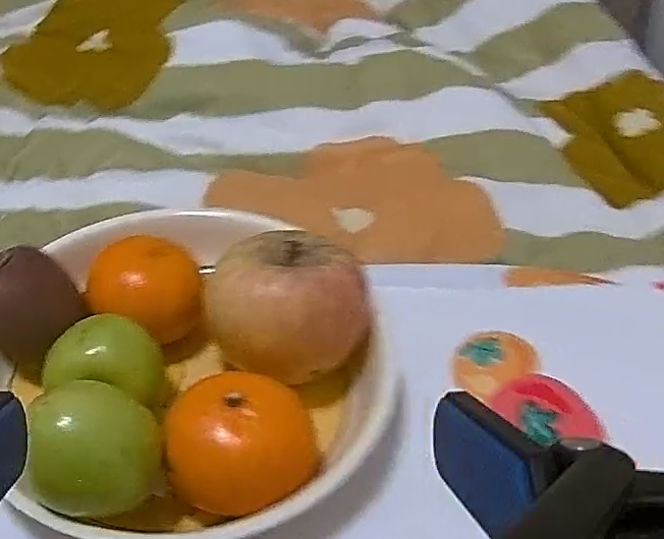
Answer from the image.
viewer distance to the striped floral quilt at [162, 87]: 86.6 centimeters
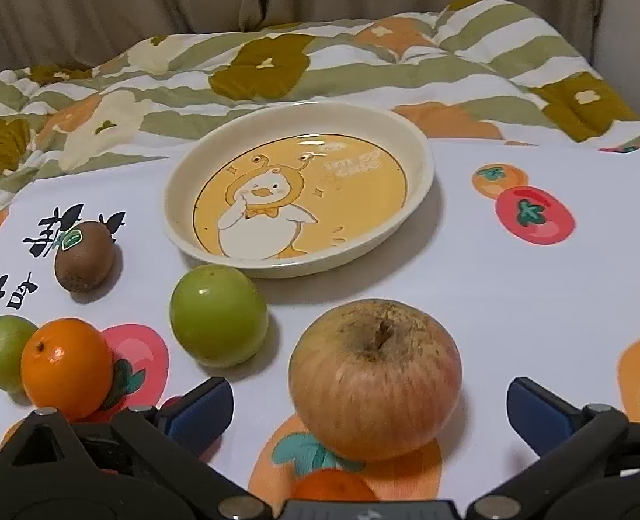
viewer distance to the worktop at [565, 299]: 23.3 centimeters
